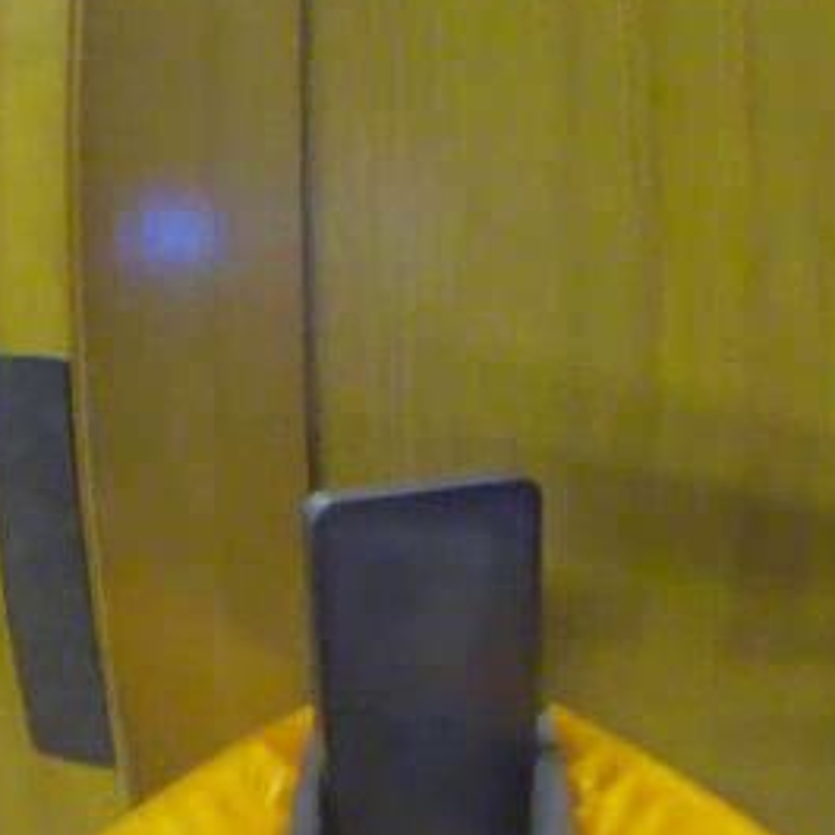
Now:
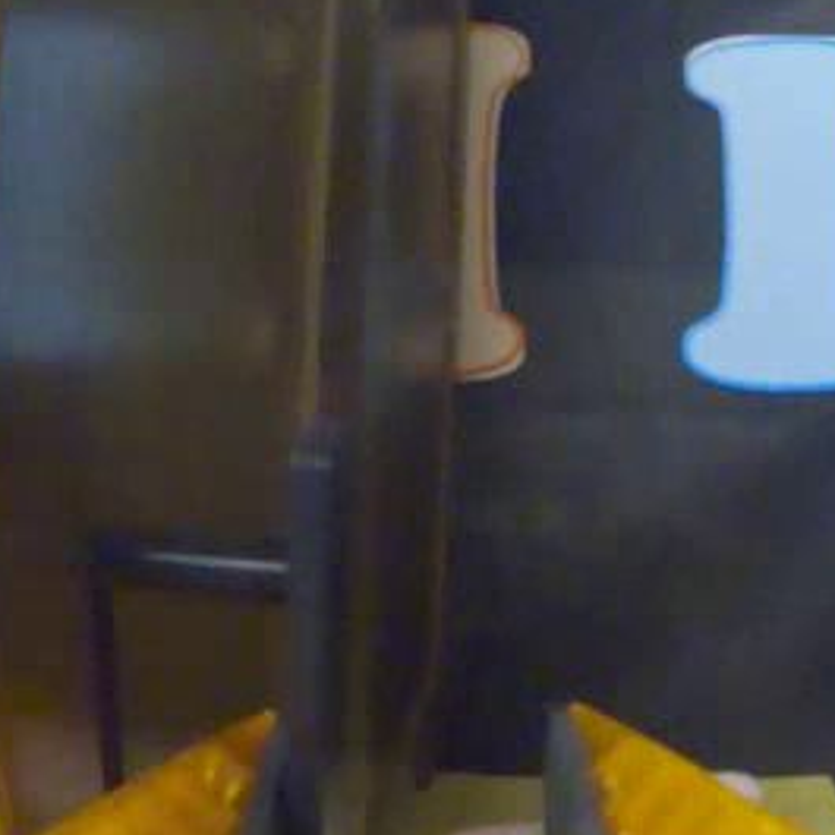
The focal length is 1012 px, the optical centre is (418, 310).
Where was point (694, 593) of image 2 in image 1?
out of view
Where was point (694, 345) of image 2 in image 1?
out of view
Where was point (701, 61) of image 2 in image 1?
out of view
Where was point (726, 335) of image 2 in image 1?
out of view
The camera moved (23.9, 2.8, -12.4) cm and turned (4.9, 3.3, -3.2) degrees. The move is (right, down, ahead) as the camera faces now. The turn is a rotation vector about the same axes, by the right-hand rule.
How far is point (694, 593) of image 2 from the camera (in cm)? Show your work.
Same point in image 1: out of view, so can't triangulate
Depth by eye ≈ 74.6 cm
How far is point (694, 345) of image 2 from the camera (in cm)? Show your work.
Same point in image 1: out of view, so can't triangulate
Depth by eye ≈ 74.0 cm
